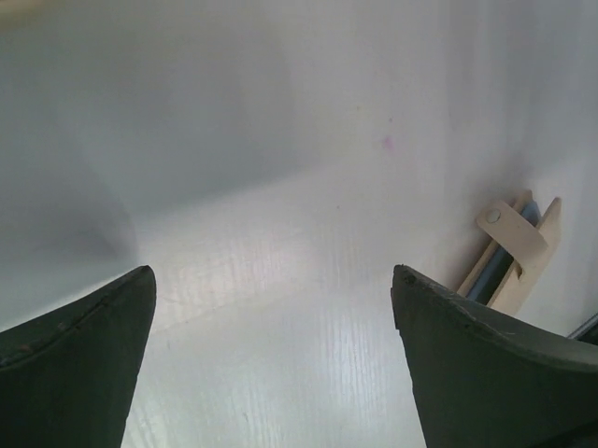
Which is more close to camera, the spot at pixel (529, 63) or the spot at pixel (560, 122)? The nearer one is the spot at pixel (529, 63).
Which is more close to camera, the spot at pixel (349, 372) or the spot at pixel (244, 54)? The nearer one is the spot at pixel (244, 54).
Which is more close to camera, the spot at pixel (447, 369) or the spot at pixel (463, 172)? The nearer one is the spot at pixel (447, 369).
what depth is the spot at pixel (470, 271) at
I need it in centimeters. Roughly 29.8cm.
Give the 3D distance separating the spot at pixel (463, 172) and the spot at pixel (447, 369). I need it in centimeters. 18.5cm
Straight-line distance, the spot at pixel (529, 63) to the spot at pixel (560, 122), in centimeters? Roughly 7.1cm in a straight line.
